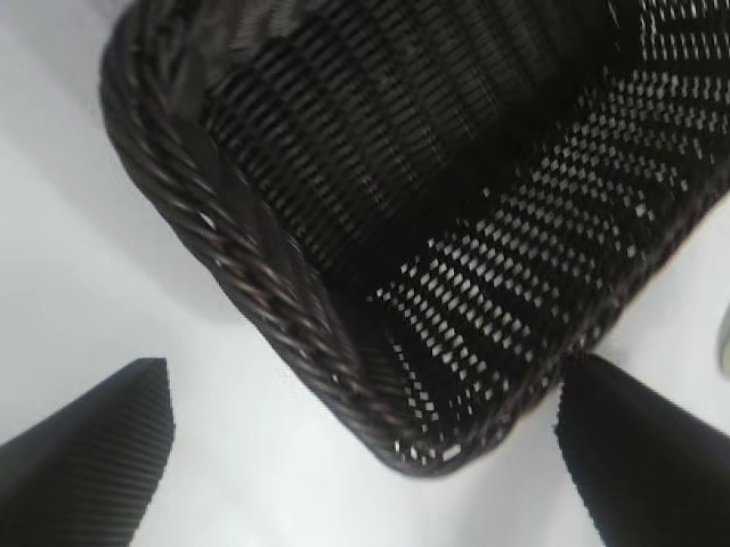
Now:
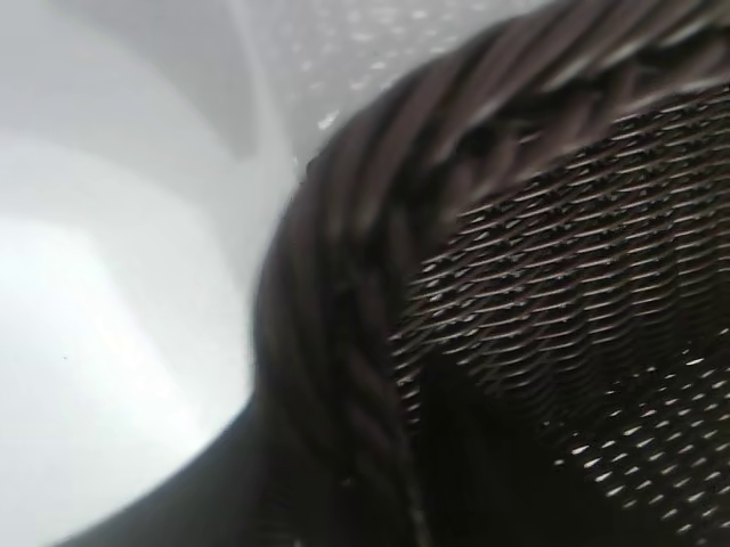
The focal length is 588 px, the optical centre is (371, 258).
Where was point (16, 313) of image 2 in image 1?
[21, 258]
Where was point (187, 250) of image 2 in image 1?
[118, 188]
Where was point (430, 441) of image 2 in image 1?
on the gripper
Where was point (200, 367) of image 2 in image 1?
[157, 267]
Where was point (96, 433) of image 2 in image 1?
[103, 328]
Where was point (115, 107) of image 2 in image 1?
[36, 105]
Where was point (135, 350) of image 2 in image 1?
[108, 265]
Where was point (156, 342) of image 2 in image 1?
[121, 256]
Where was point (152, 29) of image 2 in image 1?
[41, 47]
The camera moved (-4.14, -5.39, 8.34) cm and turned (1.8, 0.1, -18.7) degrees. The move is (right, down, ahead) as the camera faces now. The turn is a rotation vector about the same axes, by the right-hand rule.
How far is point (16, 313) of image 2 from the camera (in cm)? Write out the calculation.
Same point in image 1: (21, 258)
Lens distortion: small
Corrected for the turn = (21, 258) rotated by (-1.8, -0.1, 18.7) degrees = (36, 164)
Disparity in y = 164 - 313 = -149 px
Pixels from centre = 164 - 258 = -94 px
Depth = (focal length * move down - pixels from centre * move ahead) / disparity = (588 * (-5.39) - (-94) * 8.34) / (-149) = (-3169.32 - (-783.96)) / (-149) = -2385.36 / (-149) = 16.0 cm
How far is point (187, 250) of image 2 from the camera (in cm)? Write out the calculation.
Same point in image 1: (118, 188)
Lens distortion: small
Corrected for the turn = (118, 188) rotated by (-1.8, -0.1, 18.7) degrees = (151, 129)
Disparity in y = 129 - 250 = -121 px
Pixels from centre = 129 - 258 = -129 px
Depth = (focal length * move down - pixels from centre * move ahead) / disparity = (588 * (-5.39) - (-129) * 8.34) / (-121) = (-3169.32 - (-1075.86)) / (-121) = -2093.46 / (-121) = 17.3 cm
